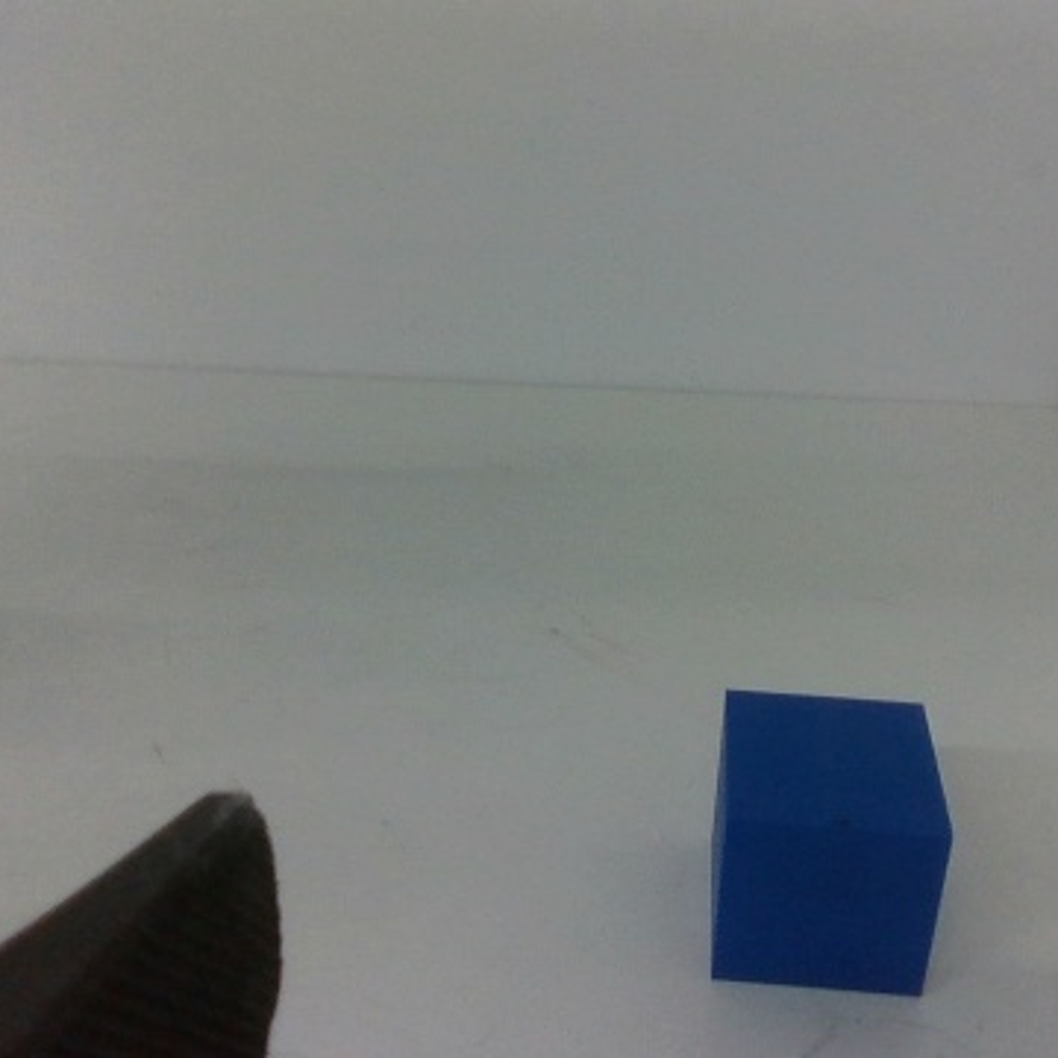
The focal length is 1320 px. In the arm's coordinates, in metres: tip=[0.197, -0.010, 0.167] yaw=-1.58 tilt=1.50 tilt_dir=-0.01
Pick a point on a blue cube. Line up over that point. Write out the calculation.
Blue cube: pixel (830, 839)
Where the gripper would land: below the image
Offset right in the image ≈ 0.043 m
Offset up in the image ≈ 0.140 m
Image right, in the arm's axes = (cos(yaw), sin(yaw)) = (cos(-1.58), sin(-1.58)) = (-0.009, -1.000)
Image up, in the arm's axes = (-sin(yaw), cos(yaw)) = (1.000, -0.009)
Move = offset right * image right + offset up * image up = 0.043 * (-0.009, -1.000) + 0.140 * (1.000, -0.009) = (0.140, -0.044) m
Target = tip + move = (0.197, -0.010) + (0.140, -0.044) = (0.337, -0.054) m
Length of the move = sqrt(0.140^2 + (-0.044)^2) = 0.147 m
Lined up before the move (within 0.02 m)? 0.147 >= 0.02, so no
